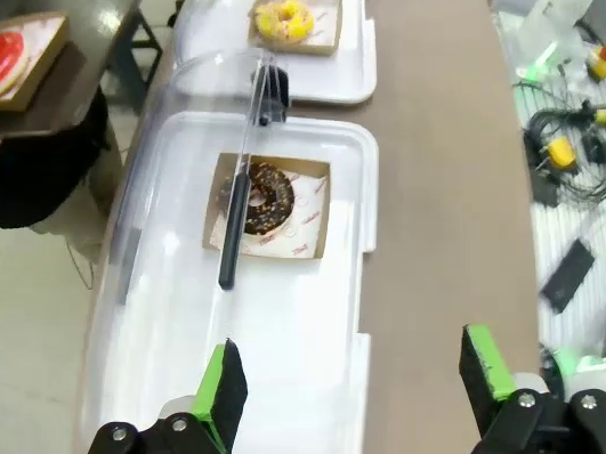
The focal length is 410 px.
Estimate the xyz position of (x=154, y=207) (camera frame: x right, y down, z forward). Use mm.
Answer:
(-193, -26, 515)

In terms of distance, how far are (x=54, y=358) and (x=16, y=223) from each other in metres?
0.859

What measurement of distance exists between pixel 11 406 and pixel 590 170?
1966mm

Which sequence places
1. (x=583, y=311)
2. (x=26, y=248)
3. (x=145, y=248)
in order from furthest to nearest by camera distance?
1. (x=26, y=248)
2. (x=583, y=311)
3. (x=145, y=248)

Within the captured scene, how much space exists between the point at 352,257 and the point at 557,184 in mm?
504

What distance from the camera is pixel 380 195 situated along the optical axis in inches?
21.34

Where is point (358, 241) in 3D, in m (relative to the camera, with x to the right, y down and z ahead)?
(0.067, 0.017, 0.497)

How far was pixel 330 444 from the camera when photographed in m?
0.425

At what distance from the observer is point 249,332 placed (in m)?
0.470

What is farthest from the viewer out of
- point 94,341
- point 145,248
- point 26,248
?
point 26,248

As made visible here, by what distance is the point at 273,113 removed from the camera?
52.1cm

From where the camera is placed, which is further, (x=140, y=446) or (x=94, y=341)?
(x=94, y=341)

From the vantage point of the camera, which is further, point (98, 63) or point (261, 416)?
point (261, 416)

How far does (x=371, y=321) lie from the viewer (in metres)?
0.485

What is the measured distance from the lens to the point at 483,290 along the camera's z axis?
504mm

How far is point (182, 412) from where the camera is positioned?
0.342 feet

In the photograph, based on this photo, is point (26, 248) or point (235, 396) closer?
point (235, 396)

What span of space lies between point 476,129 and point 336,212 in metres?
0.271

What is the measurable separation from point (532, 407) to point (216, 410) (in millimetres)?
84

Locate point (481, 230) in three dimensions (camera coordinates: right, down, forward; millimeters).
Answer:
(244, 6, 533)

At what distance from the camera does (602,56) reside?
0.793m

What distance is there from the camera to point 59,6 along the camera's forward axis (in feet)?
1.426

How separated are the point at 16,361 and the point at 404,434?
1491 mm
